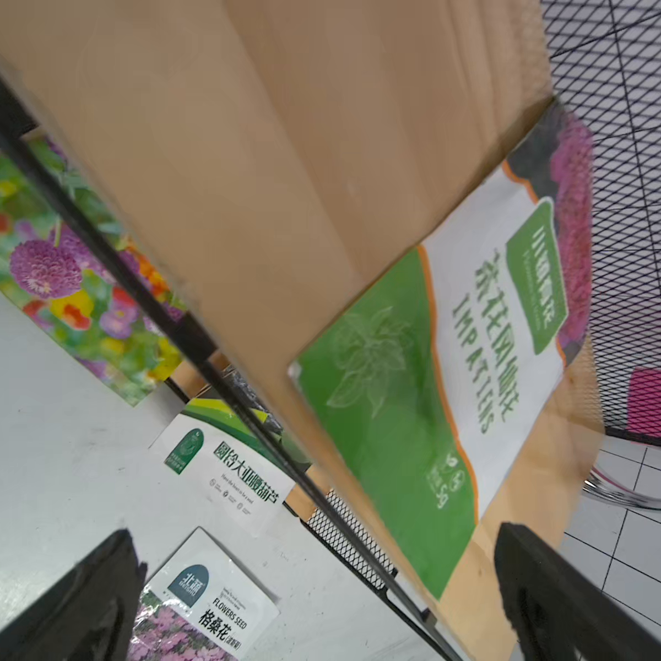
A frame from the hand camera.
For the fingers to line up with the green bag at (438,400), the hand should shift 41mm right.
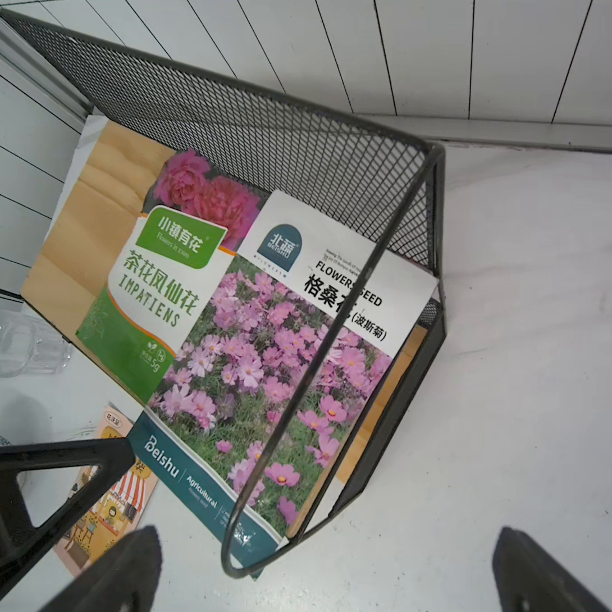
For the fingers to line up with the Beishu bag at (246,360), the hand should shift 49mm left.
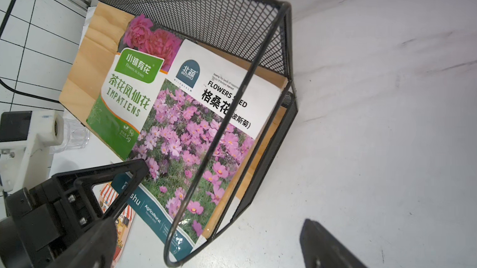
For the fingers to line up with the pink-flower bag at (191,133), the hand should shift 18mm left.
